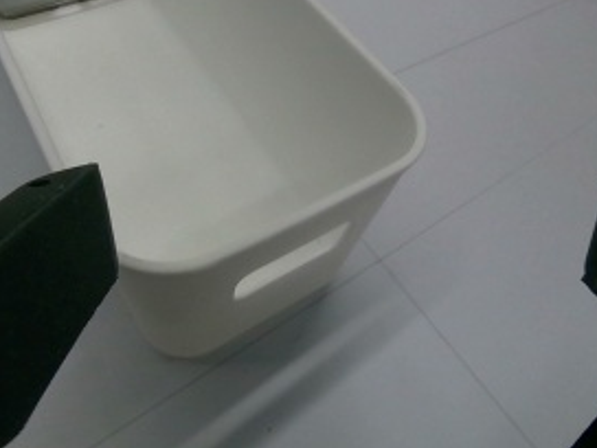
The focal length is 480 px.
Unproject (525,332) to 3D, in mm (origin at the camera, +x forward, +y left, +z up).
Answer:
(211, -103, -49)

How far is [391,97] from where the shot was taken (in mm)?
144

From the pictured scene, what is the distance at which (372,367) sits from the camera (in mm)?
192

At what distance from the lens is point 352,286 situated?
8.25 inches

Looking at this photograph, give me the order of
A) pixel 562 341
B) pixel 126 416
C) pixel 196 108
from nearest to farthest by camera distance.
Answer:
pixel 126 416 → pixel 562 341 → pixel 196 108

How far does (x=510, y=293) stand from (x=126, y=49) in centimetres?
23.6

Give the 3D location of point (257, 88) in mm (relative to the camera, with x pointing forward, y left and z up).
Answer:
(217, 18, 61)

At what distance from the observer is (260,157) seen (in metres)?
0.236

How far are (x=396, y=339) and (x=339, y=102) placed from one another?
3.98 inches

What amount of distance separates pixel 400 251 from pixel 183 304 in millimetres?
127

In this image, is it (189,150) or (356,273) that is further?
(189,150)

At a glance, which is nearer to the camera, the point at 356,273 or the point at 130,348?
the point at 130,348

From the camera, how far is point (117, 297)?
0.193 meters

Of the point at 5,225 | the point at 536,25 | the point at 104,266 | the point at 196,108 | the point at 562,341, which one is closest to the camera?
the point at 5,225

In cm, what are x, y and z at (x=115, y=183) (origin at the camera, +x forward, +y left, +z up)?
(21.9, 8.3, 1.8)

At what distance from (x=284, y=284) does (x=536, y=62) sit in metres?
0.263

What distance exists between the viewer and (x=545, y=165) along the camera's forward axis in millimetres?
266

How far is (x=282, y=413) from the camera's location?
178 millimetres

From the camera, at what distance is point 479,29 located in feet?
1.065

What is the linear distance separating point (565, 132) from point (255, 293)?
0.775 feet

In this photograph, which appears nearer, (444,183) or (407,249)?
(407,249)

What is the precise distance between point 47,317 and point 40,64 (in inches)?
8.78

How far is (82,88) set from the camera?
24.4cm
